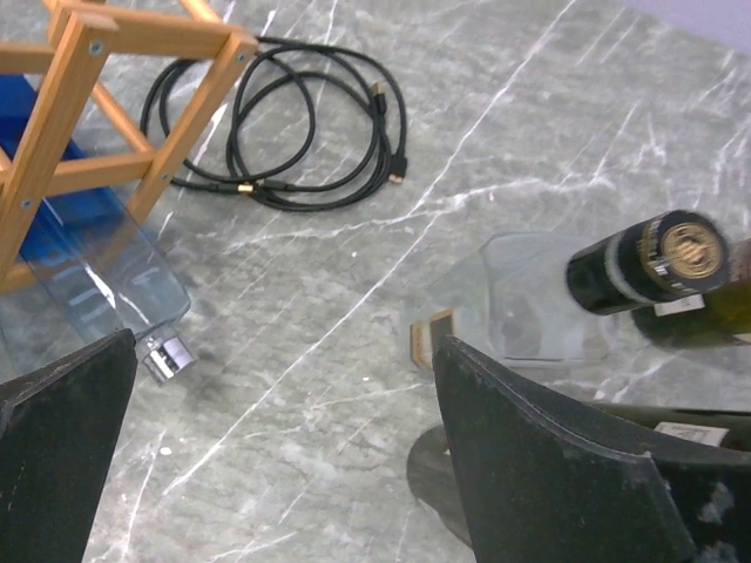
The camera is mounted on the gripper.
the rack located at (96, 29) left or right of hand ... left
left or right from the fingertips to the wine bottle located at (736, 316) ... right
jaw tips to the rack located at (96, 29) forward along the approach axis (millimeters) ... 139
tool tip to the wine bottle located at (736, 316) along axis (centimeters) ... 12.5
